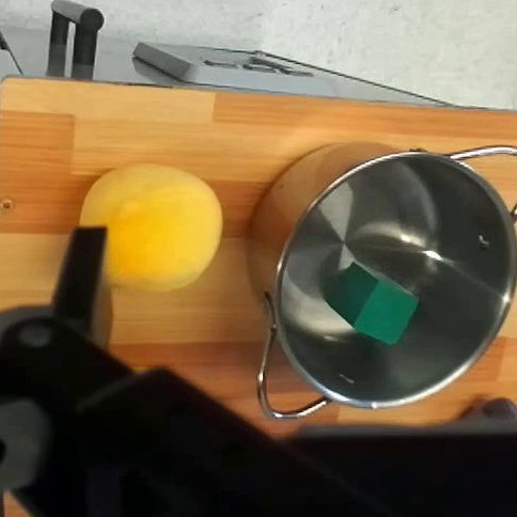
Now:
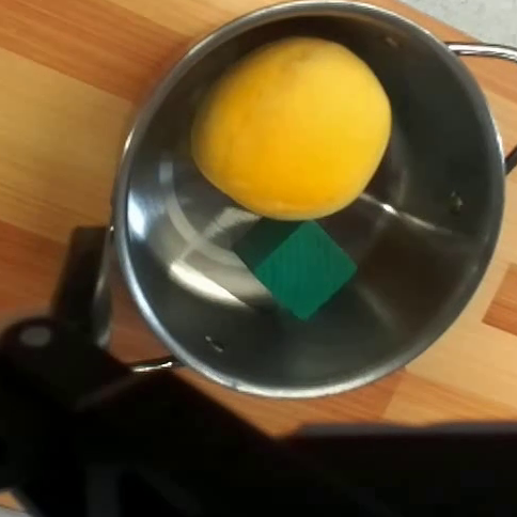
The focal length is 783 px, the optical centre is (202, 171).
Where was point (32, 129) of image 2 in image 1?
[223, 276]
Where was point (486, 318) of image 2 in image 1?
out of view
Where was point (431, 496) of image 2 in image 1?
on the gripper
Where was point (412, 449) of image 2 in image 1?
on the gripper
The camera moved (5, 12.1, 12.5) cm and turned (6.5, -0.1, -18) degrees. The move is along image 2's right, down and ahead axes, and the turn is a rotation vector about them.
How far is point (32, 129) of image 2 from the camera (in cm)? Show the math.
In image 1: (223, 276)
Lens distortion: small
Without the rotation = (223, 276) rotated by (-6.5, 0.1, 18) degrees = (177, 368)
Shift in y = 368 - 129 = 239 px
Pixels from centre = 368 - 171 = 197 px
Depth = (focal length * move down - pixels from centre * move ahead) / shift = (783 * 12.1 - 197 * 12.5) / 239 = (9474.3 - 2462.5) / 239 = 7011.8 / 239 = 29.3 cm
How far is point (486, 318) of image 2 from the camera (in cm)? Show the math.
In image 1: out of view, so can't triangulate
Estimated depth: about 33.9 cm
